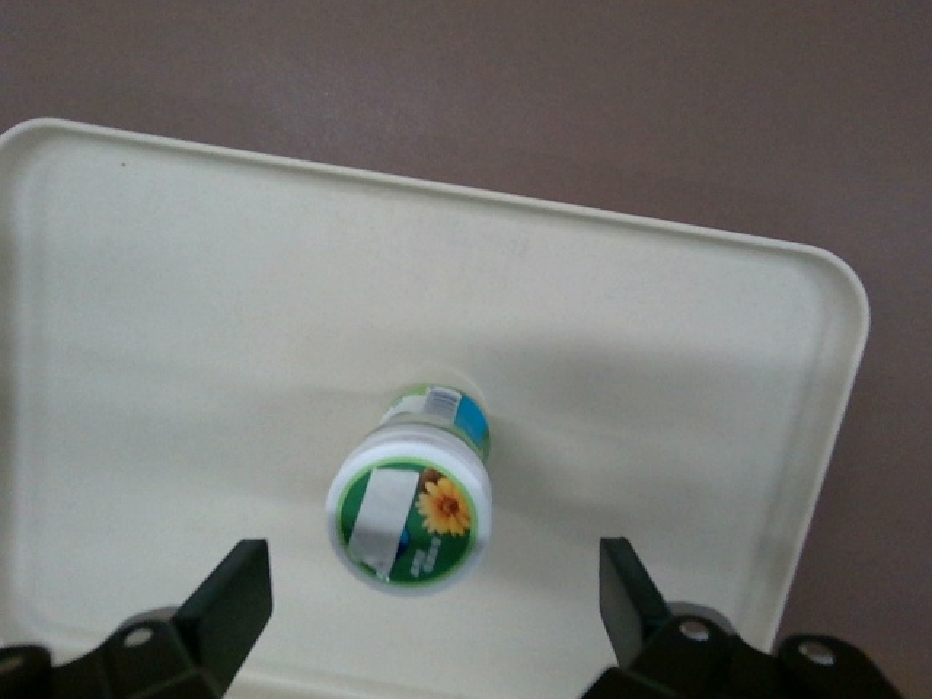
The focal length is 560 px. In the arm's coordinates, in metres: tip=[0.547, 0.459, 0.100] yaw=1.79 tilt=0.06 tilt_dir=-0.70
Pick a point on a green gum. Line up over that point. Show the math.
Green gum: pixel (411, 503)
Spot straight below the gripper: (445, 507)
Gap right in the picture ≈ -0.011 m
Gap up in the picture ≈ 0.001 m
Picture right, in the arm's axes = (cos(yaw), sin(yaw)) = (cos(1.79), sin(1.79)) = (-0.217, 0.976)
Picture up, in the arm's axes = (-sin(yaw), cos(yaw)) = (-0.976, -0.217)
Move = gap right × picture right + gap up × picture up = -0.011 × (-0.217, 0.976) + 0.001 × (-0.976, -0.217) = (0.001, -0.011) m
Goal = tip + move = (0.547, 0.459) + (0.001, -0.011) = (0.548, 0.448) m
Distance to move = √(0.001² + (-0.011)²) = 0.011 m
Lined up before moving (within 0.02 m)? 0.011 < 0.02, so yes
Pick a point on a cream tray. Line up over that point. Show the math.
Cream tray: pixel (176, 291)
Spot straight below the gripper: (445, 507)
Gap right in the picture ≈ -0.130 m
Gap up in the picture ≈ 0.065 m
Picture right, in the arm's axes = (cos(yaw), sin(yaw)) = (cos(1.79), sin(1.79)) = (-0.217, 0.976)
Picture up, in the arm's axes = (-sin(yaw), cos(yaw)) = (-0.976, -0.217)
Move = gap right × picture right + gap up × picture up = -0.130 × (-0.217, 0.976) + 0.065 × (-0.976, -0.217) = (-0.035, -0.141) m
Goal = tip + move = (0.547, 0.459) + (-0.035, -0.141) = (0.512, 0.318) m
Distance to move = √((-0.035)² + (-0.141)²) = 0.145 m
Lined up before moving (within 0.02 m)? 0.145 ≥ 0.02, so no
